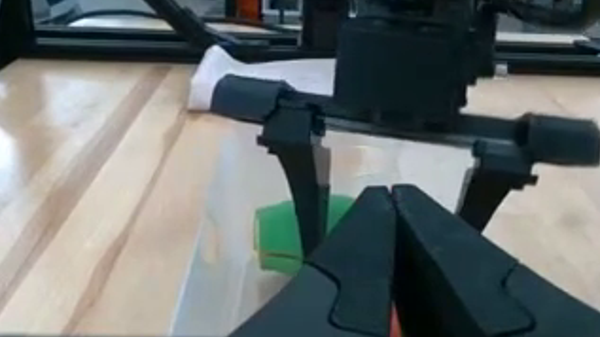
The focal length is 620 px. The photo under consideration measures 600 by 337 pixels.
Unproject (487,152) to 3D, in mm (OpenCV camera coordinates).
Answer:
(83, -7, 270)

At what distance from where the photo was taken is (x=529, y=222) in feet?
1.385

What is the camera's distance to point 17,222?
1.365 ft

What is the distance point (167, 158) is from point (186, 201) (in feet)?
0.227

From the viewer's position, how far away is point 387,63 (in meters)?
0.267

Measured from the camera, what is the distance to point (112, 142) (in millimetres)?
520

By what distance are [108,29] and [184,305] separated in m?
0.477

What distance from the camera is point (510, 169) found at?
0.267 m

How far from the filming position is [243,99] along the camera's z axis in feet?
0.958

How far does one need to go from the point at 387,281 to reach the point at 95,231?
1.207 ft

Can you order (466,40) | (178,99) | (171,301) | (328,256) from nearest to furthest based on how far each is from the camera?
(328,256) → (466,40) → (171,301) → (178,99)

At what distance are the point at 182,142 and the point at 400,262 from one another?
17.82 inches

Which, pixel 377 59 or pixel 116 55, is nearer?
pixel 377 59

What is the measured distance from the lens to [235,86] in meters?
0.294

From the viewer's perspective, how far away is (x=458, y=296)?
67 millimetres

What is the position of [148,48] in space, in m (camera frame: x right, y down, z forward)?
(-0.171, -0.137, 0.693)

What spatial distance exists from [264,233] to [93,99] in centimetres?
32.4

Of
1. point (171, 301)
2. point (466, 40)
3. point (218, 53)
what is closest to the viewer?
point (466, 40)

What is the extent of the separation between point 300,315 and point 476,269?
2.3cm

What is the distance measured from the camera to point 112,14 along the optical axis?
834 mm

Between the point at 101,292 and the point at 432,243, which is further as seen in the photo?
the point at 101,292

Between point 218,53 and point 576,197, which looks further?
point 218,53

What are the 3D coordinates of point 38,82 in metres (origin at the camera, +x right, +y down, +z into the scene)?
(-0.266, -0.089, 0.634)
